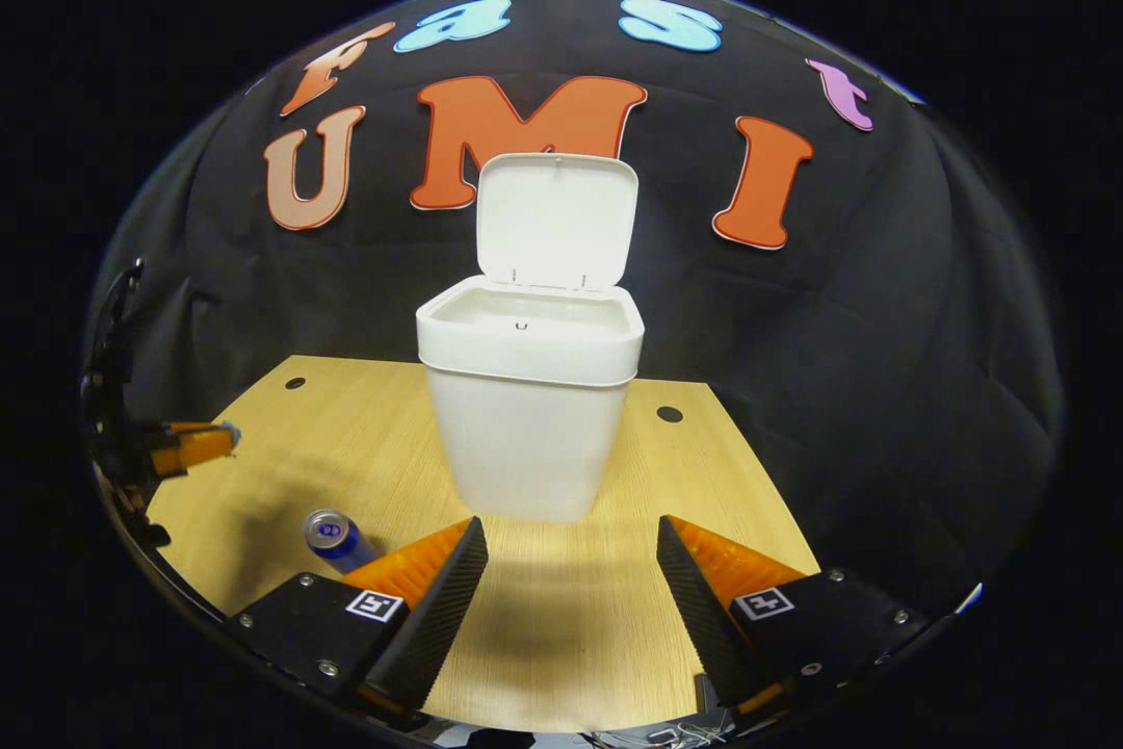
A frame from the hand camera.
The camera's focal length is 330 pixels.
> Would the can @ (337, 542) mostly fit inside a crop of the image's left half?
Yes
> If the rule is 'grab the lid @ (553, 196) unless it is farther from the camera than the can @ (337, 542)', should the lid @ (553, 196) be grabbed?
No
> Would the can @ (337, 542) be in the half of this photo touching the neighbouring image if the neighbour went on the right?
No
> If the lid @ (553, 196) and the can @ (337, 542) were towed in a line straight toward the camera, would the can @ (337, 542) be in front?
Yes
